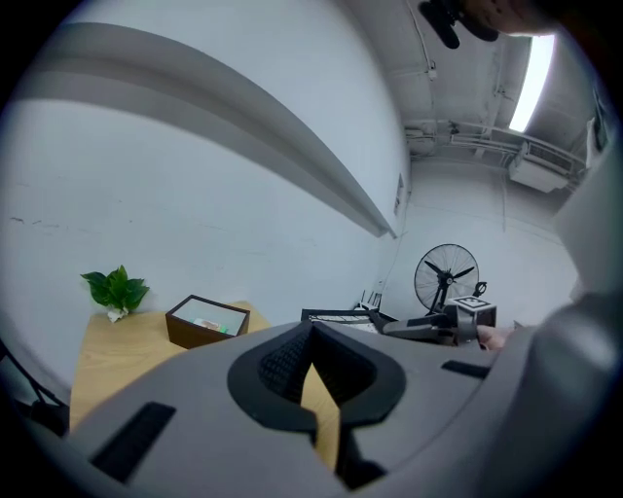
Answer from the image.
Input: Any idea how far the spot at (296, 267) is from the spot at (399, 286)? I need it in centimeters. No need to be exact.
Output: Roughly 227 cm.
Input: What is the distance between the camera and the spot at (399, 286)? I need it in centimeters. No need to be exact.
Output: 232 cm, roughly.
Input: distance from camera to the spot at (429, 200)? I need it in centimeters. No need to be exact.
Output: Maybe 221 cm.
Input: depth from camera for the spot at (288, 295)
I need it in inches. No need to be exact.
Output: The spot at (288, 295) sits about 33 in away.
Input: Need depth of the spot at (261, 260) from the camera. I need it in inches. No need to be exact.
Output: 26 in, roughly.
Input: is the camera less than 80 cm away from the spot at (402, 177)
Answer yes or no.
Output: no
